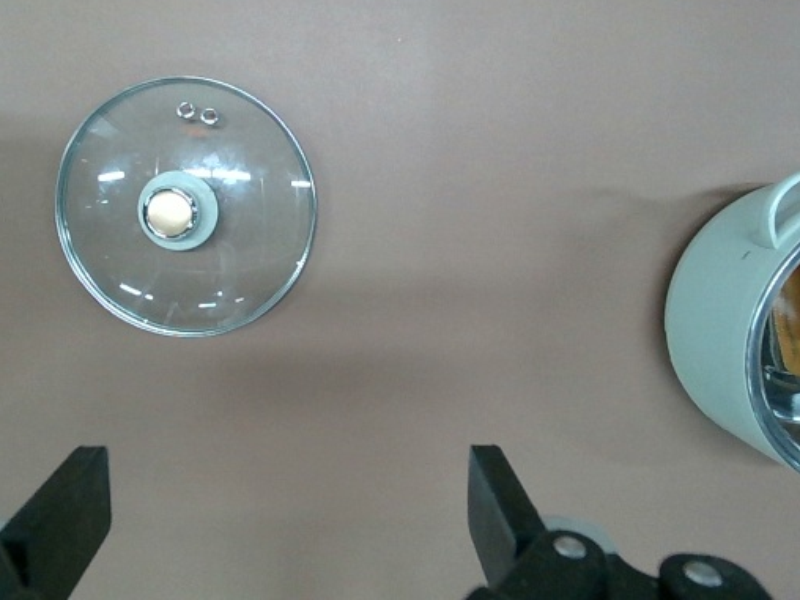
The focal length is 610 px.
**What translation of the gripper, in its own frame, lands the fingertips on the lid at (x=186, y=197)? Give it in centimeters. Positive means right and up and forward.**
[-10.8, 5.8, 34.7]

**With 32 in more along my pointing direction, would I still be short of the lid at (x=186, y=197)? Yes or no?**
no

